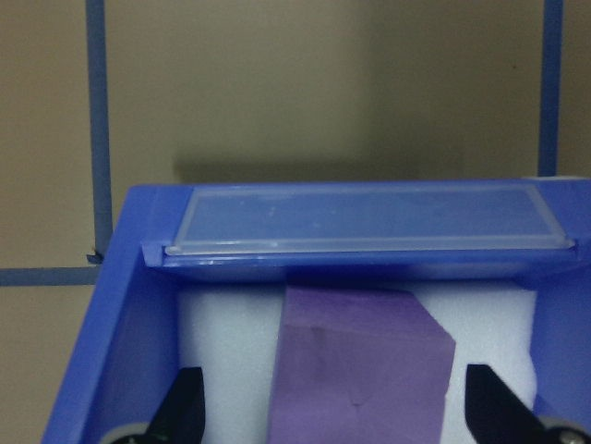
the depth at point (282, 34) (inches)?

Somewhere near 8.8 inches.

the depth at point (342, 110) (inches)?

Somewhere near 8.9 inches.

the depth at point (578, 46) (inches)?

Somewhere near 8.7 inches.

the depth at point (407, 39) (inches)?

Somewhere near 8.8 inches.

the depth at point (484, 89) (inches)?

Somewhere near 8.8 inches.

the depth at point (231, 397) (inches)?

Somewhere near 8.2 inches.

